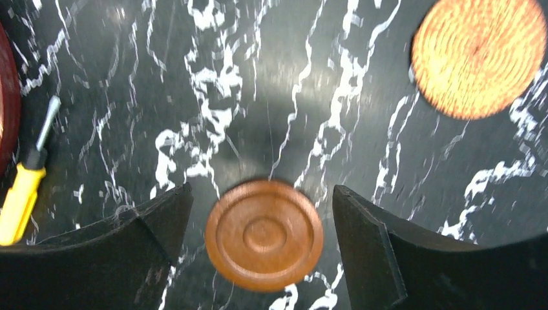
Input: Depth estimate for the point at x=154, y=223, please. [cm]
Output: 10.2 cm or so.
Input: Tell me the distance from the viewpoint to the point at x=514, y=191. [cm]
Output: It's about 26.1 cm away.
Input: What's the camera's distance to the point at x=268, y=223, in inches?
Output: Close to 10.2 in.
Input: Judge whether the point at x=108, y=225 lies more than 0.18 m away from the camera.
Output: No.
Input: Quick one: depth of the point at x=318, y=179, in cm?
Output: Maybe 25.8 cm.
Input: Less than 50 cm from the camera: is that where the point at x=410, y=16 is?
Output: Yes.
